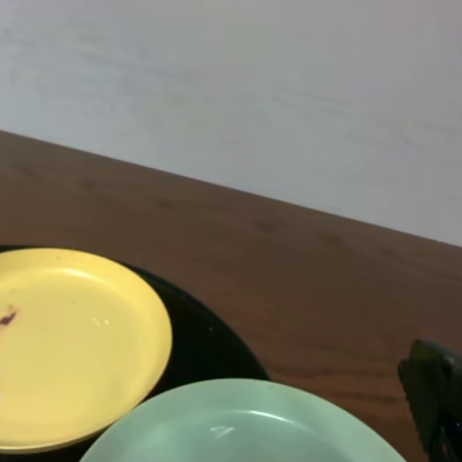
> What side-to-side motion aligns the claw with the yellow plate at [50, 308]? Answer in a sentence.
That's 113 mm left.
> How far does the hand need to go straight ahead to be even with the yellow plate? Tell me briefly.
Still 209 mm.
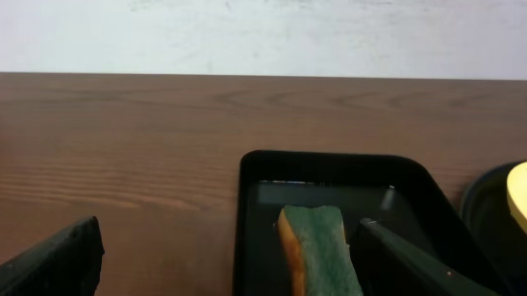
> What side-to-side motion aligns the claw with the green-faced yellow sponge? Answer in a sentence.
That's 70 mm right.
> How far does the hand need to go straight ahead to be even with the green-faced yellow sponge? Tell me briefly.
Still 122 mm.
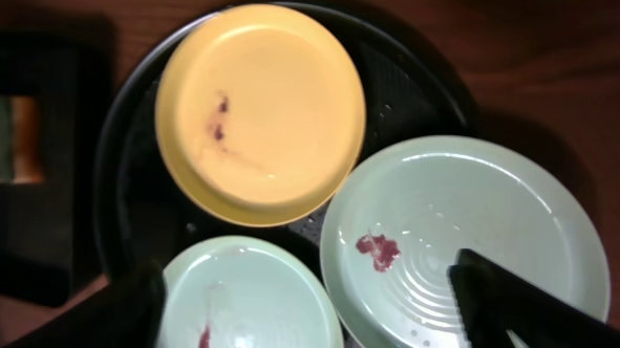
> What side-to-side motion aligns the claw with the yellow plate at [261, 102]? Answer in a sentence.
That's 35 mm left.
> How far does the hand need to go straight ahead to be even with the yellow plate? Tell me briefly.
Still 227 mm.
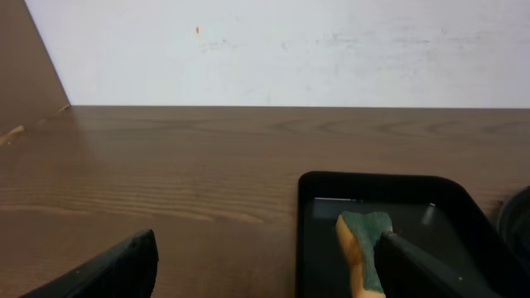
> What side-to-side motion aligns the claw with the green-faced yellow sponge? Answer in a sentence.
That's 94 mm right.
> How far does the hand need to go straight ahead to be even with the green-faced yellow sponge? Tell me briefly.
Still 135 mm.
